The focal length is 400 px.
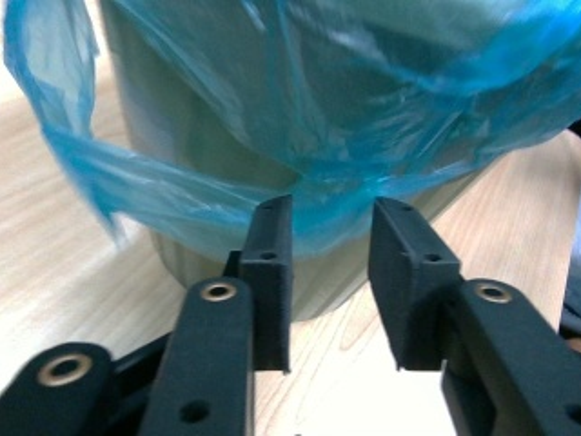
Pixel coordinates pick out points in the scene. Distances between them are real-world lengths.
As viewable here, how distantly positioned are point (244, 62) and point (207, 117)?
25 mm

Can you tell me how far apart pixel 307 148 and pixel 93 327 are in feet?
0.539

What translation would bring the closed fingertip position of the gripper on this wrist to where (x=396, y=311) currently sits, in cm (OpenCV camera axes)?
(1.1, 1.2, -3.0)

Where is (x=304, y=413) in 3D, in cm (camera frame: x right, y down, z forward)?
(0.7, 10.4, 20.9)

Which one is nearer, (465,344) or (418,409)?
(465,344)

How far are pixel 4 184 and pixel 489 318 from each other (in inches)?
11.24

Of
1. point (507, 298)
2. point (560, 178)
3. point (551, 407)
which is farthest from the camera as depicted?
point (560, 178)

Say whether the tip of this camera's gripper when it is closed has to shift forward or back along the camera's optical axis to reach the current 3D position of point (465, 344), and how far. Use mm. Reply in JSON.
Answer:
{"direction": "back", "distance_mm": 48}

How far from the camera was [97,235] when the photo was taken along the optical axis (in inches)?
9.59

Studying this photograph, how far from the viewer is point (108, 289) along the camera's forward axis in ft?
0.739

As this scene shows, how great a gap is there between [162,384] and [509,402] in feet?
0.150

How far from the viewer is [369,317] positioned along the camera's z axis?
25.4 centimetres

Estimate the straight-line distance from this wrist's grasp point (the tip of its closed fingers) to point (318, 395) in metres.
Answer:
0.137

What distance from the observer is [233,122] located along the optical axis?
0.384 feet

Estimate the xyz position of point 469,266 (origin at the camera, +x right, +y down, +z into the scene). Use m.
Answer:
(0.137, 0.037, 0.299)

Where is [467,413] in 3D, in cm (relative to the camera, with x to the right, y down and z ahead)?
(2.9, 3.2, 6.4)

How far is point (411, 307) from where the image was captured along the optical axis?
7.7 centimetres

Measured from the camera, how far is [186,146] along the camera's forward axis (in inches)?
4.90

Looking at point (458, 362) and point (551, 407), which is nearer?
point (551, 407)

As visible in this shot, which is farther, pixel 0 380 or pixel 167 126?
pixel 0 380

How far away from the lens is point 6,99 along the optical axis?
0.964ft

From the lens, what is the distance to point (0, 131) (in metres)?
0.274

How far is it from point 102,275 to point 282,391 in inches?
4.80

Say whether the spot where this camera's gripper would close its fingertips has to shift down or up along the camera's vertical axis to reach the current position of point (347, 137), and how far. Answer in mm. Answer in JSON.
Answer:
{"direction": "up", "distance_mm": 31}

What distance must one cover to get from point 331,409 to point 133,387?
174 mm

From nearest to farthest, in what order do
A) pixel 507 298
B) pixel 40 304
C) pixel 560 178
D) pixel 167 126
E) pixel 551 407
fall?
1. pixel 551 407
2. pixel 507 298
3. pixel 167 126
4. pixel 40 304
5. pixel 560 178

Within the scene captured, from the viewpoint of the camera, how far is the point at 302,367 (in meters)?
0.223
